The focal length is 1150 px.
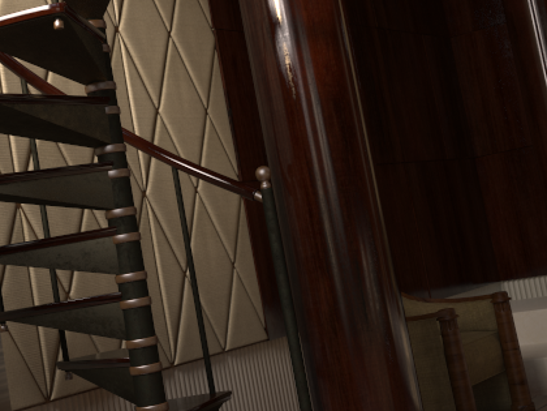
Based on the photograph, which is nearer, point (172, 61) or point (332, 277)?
point (332, 277)

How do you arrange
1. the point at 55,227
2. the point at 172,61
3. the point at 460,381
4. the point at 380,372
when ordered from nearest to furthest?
the point at 380,372 < the point at 55,227 < the point at 460,381 < the point at 172,61

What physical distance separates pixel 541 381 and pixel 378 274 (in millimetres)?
1476

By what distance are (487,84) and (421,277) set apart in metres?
1.18

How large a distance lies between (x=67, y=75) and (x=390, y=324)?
1134 millimetres

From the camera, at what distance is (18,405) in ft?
10.9

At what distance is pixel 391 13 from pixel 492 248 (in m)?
1.29

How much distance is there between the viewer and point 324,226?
3264 mm

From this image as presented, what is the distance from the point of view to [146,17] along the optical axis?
13.6 ft

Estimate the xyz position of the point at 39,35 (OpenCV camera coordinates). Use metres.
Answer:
(-0.56, -0.40, 2.70)

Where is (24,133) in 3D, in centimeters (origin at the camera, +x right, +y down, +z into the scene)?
(-63, -18, 289)

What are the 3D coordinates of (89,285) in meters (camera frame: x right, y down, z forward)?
(-0.58, 0.25, 3.66)

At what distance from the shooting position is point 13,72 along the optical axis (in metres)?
3.33

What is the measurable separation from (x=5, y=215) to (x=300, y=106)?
934mm

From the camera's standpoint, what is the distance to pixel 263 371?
4414 millimetres

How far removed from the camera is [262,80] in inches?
132

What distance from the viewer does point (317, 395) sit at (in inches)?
131

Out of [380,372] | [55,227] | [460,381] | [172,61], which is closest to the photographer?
[380,372]

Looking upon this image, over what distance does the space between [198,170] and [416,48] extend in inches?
91.8

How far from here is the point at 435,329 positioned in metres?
3.84

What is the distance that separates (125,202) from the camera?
117 inches

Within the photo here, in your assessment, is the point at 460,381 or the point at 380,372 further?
the point at 460,381
